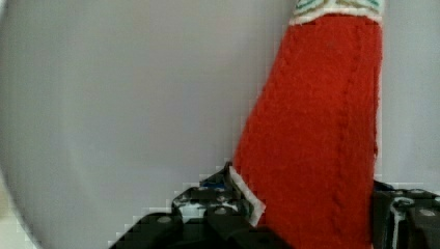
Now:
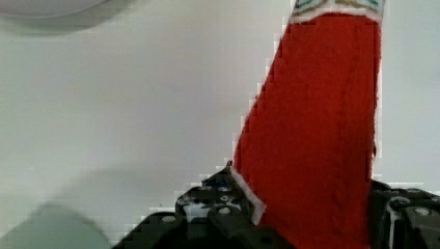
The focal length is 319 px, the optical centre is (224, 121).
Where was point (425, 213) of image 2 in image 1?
on the gripper
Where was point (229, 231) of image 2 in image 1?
on the gripper
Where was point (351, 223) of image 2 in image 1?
moved
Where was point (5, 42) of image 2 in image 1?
out of view
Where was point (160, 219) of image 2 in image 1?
on the gripper
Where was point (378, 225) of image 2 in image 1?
on the gripper
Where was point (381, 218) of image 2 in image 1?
on the gripper
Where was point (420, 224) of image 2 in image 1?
on the gripper
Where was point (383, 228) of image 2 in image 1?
on the gripper
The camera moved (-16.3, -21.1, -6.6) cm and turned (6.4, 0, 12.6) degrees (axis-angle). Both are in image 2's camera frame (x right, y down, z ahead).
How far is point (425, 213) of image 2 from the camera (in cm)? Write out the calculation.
Same point in image 1: it moves with the camera, so can't triangulate
Estimated depth ≈ 10.8 cm
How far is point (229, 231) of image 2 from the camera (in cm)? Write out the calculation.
Same point in image 1: it moves with the camera, so can't triangulate
Estimated depth ≈ 9.3 cm
